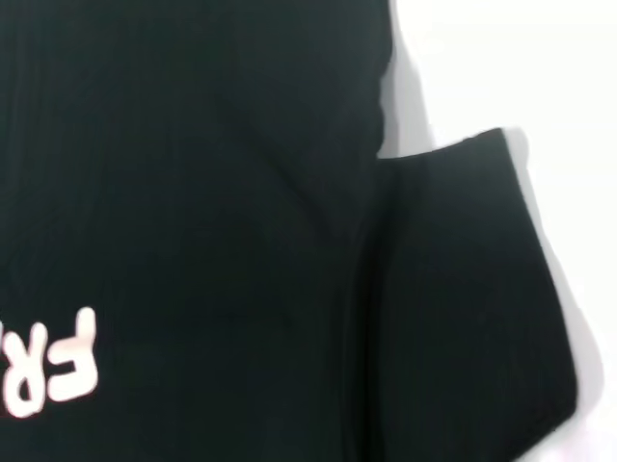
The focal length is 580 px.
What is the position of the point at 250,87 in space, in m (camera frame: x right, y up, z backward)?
(-0.036, 0.081, -0.323)

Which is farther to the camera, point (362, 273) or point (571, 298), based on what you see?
point (362, 273)

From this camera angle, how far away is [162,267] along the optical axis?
12.43 inches

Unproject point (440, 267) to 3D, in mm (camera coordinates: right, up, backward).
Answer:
(53, -14, -246)

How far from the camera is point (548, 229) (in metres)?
0.23

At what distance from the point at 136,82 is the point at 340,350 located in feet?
0.73

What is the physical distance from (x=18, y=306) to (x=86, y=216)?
0.230ft

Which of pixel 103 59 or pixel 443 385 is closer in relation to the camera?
pixel 443 385

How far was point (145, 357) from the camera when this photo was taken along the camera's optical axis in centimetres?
30.4

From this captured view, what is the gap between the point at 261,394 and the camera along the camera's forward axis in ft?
0.87

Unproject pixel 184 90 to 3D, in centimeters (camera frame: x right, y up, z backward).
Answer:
(-7.7, 8.4, -34.6)

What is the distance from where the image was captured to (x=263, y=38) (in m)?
0.33

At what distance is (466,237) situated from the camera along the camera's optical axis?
24.4 cm

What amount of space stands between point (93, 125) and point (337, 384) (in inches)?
9.33

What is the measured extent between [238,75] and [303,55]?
41 mm

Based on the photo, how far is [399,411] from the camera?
0.776 feet

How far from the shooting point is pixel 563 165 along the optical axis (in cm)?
23.6

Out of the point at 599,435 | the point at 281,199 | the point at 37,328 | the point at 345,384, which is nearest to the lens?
the point at 599,435

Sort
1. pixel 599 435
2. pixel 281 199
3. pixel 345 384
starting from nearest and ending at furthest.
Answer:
pixel 599 435
pixel 345 384
pixel 281 199

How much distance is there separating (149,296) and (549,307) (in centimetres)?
19.9

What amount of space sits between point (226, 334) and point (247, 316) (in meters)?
0.01

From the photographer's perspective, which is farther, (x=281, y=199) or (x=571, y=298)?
(x=281, y=199)

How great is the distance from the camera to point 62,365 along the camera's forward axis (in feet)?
1.08
